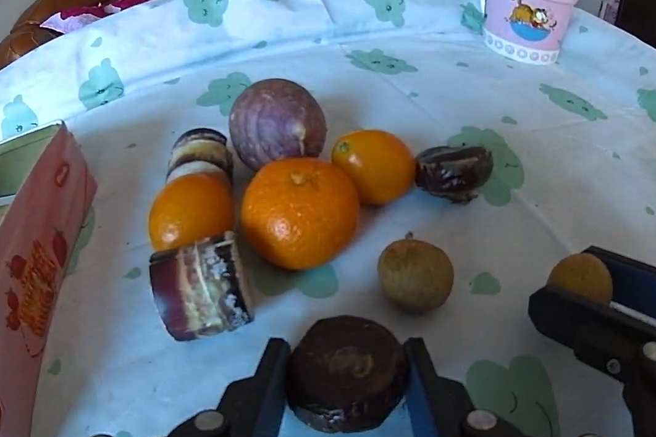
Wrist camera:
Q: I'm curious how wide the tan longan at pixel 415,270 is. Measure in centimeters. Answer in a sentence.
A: The tan longan at pixel 415,270 is approximately 2.8cm in width.
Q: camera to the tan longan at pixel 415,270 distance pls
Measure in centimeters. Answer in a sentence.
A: The estimated depth of the tan longan at pixel 415,270 from the camera is 12.6cm.
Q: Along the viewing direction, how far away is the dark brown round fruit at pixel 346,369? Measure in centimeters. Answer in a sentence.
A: The depth of the dark brown round fruit at pixel 346,369 is 10.1cm.
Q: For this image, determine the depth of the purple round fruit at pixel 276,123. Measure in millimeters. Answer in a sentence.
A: From where the picture was taken, the purple round fruit at pixel 276,123 is about 155mm away.
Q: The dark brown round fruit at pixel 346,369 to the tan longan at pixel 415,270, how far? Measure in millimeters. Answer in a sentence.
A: The 3D distance between the dark brown round fruit at pixel 346,369 and the tan longan at pixel 415,270 comes to 43mm.
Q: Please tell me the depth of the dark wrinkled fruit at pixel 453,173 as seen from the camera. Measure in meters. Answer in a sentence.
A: The dark wrinkled fruit at pixel 453,173 appears at a camera distance of 0.154m.
